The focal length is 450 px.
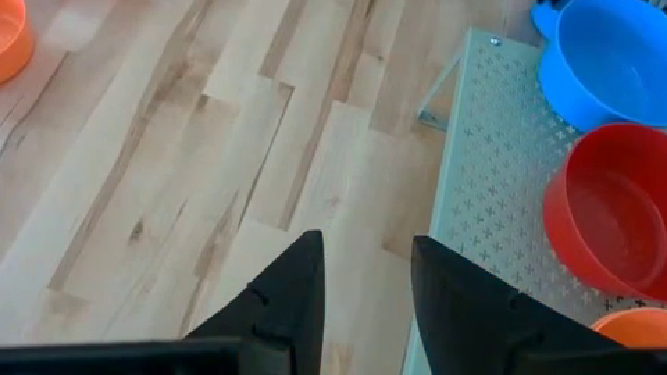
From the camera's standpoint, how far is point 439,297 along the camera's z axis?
0.085 meters

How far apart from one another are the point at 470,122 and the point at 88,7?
42.3 cm

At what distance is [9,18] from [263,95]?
267 millimetres

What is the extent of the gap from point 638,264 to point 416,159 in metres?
0.221

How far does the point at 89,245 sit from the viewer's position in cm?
39.3

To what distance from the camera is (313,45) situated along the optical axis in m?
0.506

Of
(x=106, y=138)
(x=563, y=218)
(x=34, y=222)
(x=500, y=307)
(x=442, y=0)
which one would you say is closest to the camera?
(x=500, y=307)

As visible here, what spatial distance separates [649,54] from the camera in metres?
0.354

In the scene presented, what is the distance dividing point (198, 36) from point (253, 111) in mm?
111

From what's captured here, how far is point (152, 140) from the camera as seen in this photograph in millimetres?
436

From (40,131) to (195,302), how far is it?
223 millimetres

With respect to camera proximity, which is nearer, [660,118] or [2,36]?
[660,118]

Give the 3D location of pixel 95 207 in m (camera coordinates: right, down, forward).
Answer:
(-0.215, 0.018, 0.405)

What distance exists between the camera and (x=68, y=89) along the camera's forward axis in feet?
1.450

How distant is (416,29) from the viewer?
537 millimetres

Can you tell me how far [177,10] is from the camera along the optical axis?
49.5cm

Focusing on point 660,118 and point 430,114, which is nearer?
point 660,118

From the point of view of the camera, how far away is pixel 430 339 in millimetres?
91

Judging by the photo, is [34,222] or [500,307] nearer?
[500,307]

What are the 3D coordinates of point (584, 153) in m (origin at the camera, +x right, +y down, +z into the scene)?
(0.172, -0.023, 0.306)

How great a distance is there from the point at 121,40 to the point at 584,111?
0.444 meters

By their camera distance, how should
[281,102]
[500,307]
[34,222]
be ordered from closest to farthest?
[500,307], [34,222], [281,102]

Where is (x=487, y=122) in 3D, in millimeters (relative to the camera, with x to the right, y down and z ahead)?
(115, -49, 337)
